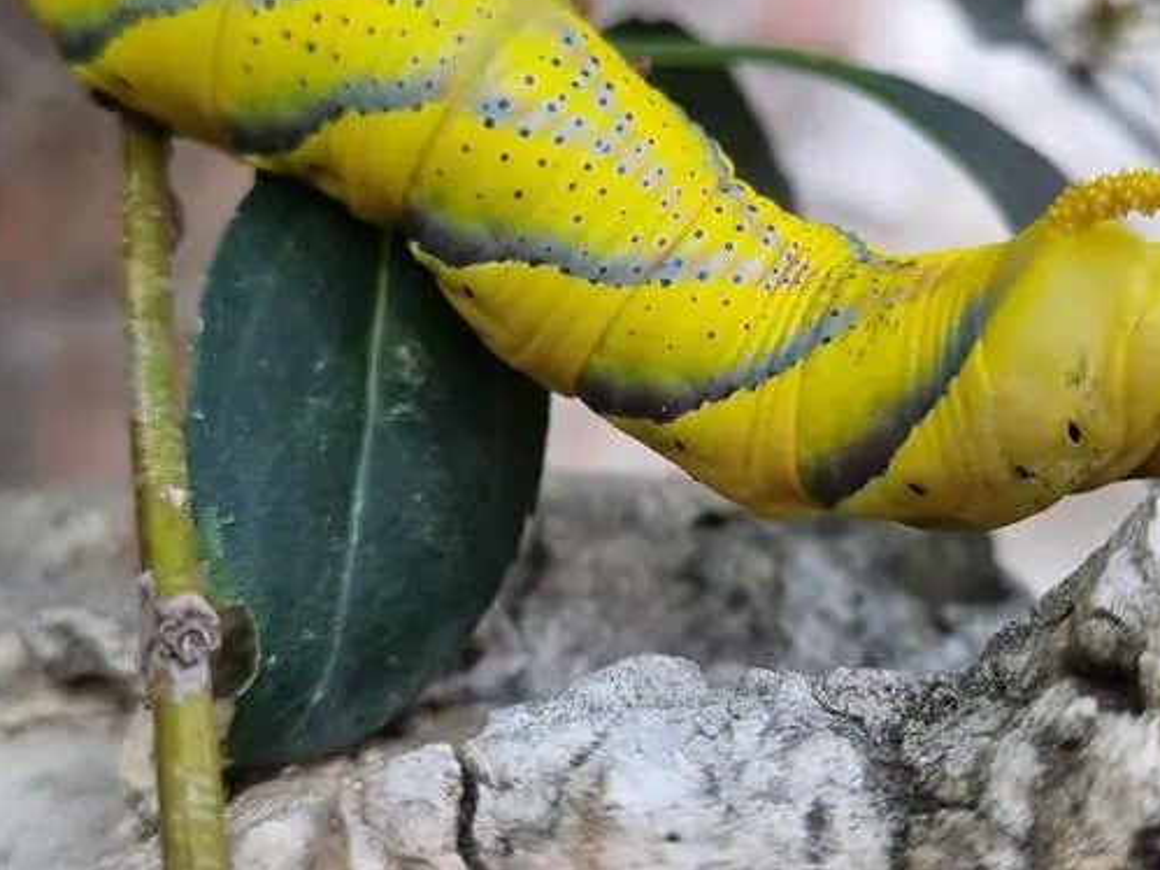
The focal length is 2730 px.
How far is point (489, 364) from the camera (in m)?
0.20
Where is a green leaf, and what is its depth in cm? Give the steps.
Position in the image: (349, 471)
Edges: (331, 201), (363, 736)
Size in the image = √((363 − 331)² + (736 − 201)²) = 536 px
Actual size ≈ 3.6 cm
Depth = focal length × actual size ÷ size in the image = 2730 × 3.6 ÷ 536 = 18.3 cm
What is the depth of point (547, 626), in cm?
20.2
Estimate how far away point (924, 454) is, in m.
0.18
